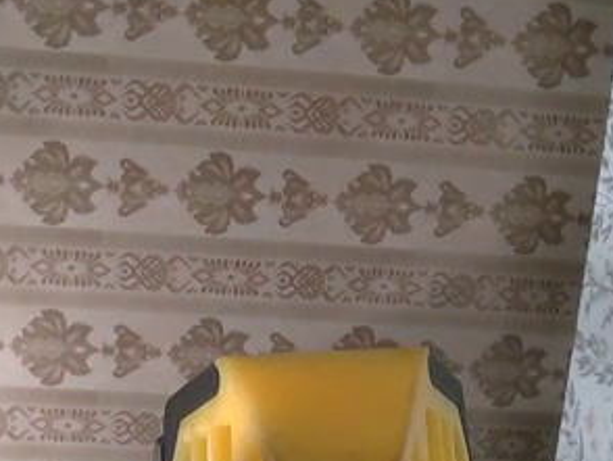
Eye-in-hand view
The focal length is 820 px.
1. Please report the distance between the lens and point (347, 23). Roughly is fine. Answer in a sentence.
Point (347, 23) sits 0.69 metres from the camera.
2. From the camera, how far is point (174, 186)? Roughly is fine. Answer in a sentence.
From where the picture was taken, point (174, 186) is about 0.69 metres away.
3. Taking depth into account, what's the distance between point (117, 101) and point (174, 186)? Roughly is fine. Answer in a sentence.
distance from point (117, 101) to point (174, 186) is roughly 0.08 metres
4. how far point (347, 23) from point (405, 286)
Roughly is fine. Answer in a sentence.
From point (347, 23) to point (405, 286) it is 0.23 metres.
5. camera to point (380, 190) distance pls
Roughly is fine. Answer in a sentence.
The camera sees point (380, 190) at a depth of 0.71 metres.
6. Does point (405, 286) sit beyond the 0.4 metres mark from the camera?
yes
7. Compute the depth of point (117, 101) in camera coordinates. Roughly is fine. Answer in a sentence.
From the lens, point (117, 101) is about 0.67 metres away.
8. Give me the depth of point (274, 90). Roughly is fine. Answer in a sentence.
The distance between the lens and point (274, 90) is 0.69 metres.
